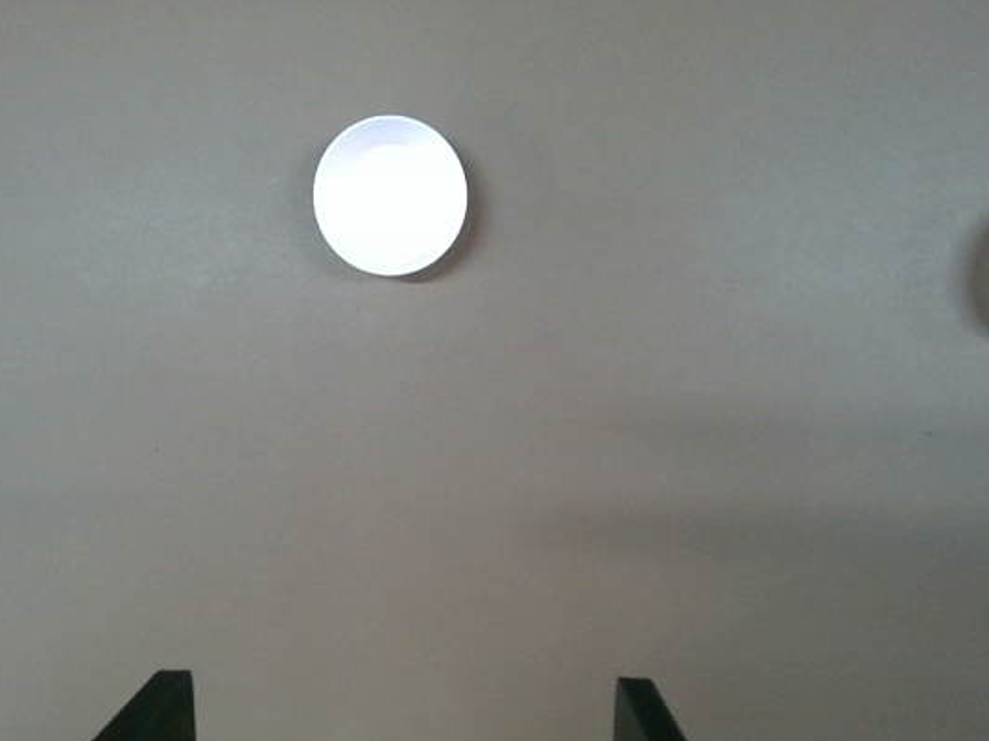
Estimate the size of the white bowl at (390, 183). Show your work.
True size ≈ 12.1 cm
Edge pixels: (390, 117), (390, 275)
Size in the image = 275 - 117 = 158 px
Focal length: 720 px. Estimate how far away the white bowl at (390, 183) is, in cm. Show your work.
Depth = focal length × true size / size in the image = 720 × 12.1 / 158 = 55.1 cm
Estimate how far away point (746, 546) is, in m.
0.625
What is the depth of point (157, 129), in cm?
59.0
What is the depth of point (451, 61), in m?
0.574
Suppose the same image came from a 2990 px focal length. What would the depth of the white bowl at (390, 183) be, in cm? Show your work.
Depth = focal length × true size / size in the image = 2990 × 12.1 / 158 = 229.0 cm
